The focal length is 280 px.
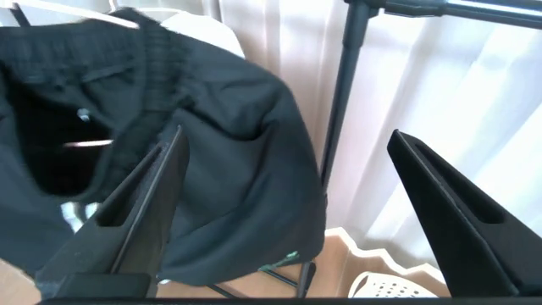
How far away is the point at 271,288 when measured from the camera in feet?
3.012
